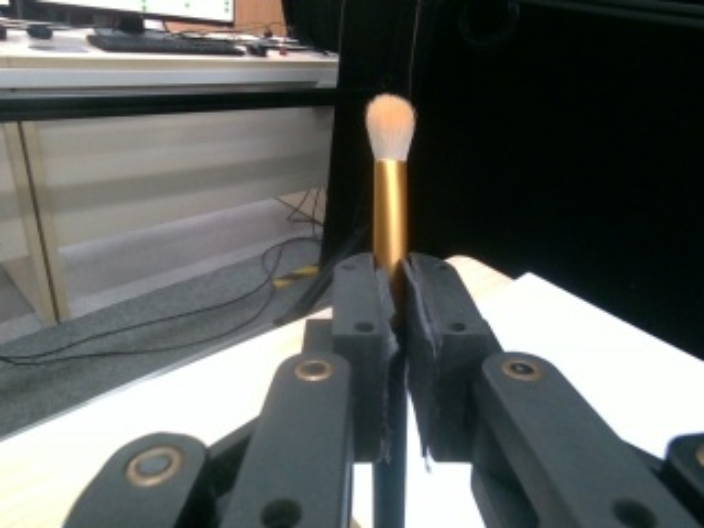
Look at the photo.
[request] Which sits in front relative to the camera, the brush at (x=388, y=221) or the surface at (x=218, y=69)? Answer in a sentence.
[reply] Comparing how far the brush at (x=388, y=221) and the surface at (x=218, y=69) are from the camera, the nearer is the brush at (x=388, y=221).
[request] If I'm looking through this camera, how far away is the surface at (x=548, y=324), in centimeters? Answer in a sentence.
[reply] The surface at (x=548, y=324) lies at roughly 53.3 centimeters from the camera.
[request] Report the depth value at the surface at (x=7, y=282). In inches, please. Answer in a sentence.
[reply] From where the picture was taken, the surface at (x=7, y=282) is about 57.1 inches away.
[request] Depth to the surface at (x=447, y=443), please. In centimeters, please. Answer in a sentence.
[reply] The range from the camera to the surface at (x=447, y=443) is 8.3 centimeters.
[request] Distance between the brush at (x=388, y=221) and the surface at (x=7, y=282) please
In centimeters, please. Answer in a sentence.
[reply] The surface at (x=7, y=282) lies at a distance from the brush at (x=388, y=221) of about 172.1 centimeters.
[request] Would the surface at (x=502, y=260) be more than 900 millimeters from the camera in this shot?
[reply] Yes.
